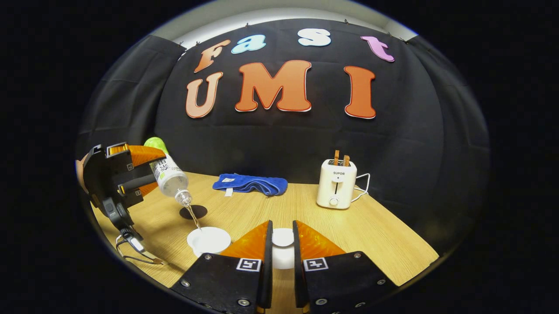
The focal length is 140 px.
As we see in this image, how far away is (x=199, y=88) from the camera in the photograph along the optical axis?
0.639 meters

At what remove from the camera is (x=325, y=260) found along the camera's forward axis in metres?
0.065

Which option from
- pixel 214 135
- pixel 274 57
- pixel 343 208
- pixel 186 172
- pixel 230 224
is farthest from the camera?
pixel 186 172

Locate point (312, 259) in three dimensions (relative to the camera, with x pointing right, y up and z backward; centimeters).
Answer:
(2.1, -7.5, -6.8)

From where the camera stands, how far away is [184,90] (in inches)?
26.00

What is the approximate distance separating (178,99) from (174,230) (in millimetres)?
917

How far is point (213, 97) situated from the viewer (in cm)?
64.1

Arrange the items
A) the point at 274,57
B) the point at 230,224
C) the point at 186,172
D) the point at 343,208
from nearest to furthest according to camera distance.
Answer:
the point at 230,224
the point at 343,208
the point at 274,57
the point at 186,172

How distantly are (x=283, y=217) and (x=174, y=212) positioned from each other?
365 mm

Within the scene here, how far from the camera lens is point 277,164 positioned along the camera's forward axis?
26.48 inches

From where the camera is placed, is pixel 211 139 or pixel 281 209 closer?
pixel 281 209

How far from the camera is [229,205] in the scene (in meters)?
0.451

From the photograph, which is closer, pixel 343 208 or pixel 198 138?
pixel 343 208

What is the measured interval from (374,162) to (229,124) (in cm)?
74.8

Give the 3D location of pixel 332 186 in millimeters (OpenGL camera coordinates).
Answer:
(161, -89, -402)

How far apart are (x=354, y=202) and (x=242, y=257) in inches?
18.98

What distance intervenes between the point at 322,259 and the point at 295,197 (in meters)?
0.478

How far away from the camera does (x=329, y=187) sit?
411 mm

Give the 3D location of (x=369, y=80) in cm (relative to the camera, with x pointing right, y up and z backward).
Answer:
(40.3, 41.5, -43.6)

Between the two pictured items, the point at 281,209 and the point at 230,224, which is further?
the point at 281,209

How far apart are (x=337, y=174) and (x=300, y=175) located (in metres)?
0.283

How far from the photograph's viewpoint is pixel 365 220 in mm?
312

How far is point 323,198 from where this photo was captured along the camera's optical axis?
427 mm
